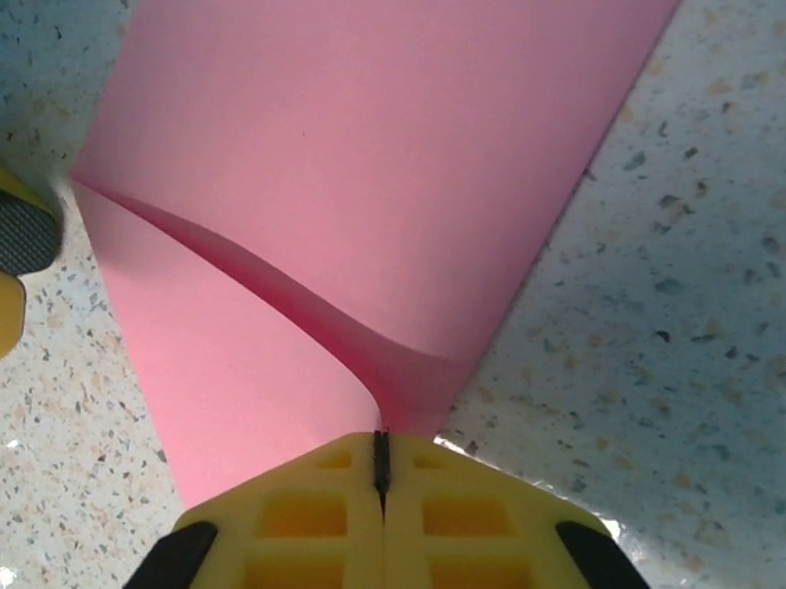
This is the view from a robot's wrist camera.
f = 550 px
Input: How far left or right, up or down, and forward or back must the fingertips move to reach the pink paper near (361, 113)?
[A] 0.004 m to the left, 0.052 m up, 0.037 m forward
[B] 0.004 m to the left, 0.052 m down, 0.037 m forward
Output: A
